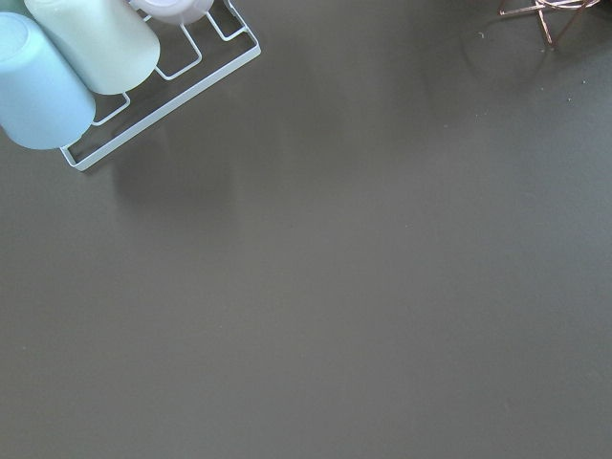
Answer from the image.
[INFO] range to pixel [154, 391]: 406 mm
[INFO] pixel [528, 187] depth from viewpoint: 412 mm
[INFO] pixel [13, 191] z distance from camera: 454 mm
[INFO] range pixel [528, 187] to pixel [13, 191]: 507 mm
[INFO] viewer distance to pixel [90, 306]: 426 mm
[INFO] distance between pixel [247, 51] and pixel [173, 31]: 83 mm
